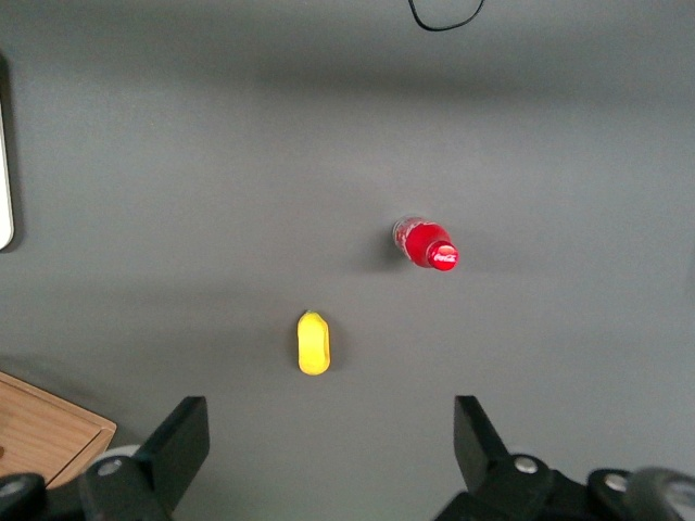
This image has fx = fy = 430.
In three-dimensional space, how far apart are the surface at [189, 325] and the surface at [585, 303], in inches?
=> ~22.6 in
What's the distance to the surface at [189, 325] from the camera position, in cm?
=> ~61.1 cm
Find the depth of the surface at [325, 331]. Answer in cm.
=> ~58.3 cm
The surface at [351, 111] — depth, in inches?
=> ~22.5 in
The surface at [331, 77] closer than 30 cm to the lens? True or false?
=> false
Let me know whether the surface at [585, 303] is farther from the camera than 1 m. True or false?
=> false
